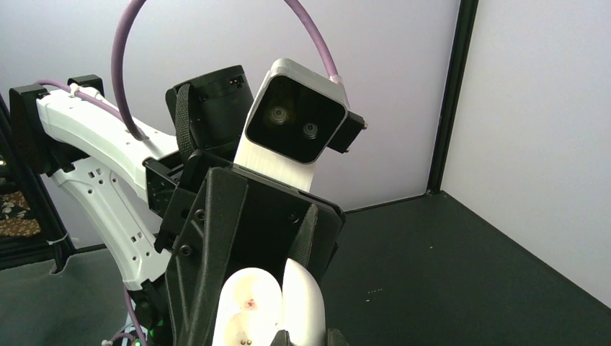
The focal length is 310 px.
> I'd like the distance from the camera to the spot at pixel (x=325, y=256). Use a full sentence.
From the lens, the spot at pixel (x=325, y=256) is about 0.15 meters away.
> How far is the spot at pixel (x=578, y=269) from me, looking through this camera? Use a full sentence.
The spot at pixel (x=578, y=269) has a depth from the camera of 0.61 meters.
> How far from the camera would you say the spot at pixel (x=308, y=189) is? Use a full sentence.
The spot at pixel (x=308, y=189) appears at a camera distance of 0.18 meters.
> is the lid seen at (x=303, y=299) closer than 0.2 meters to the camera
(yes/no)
yes
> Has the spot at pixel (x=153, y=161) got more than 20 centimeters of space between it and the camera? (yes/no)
yes
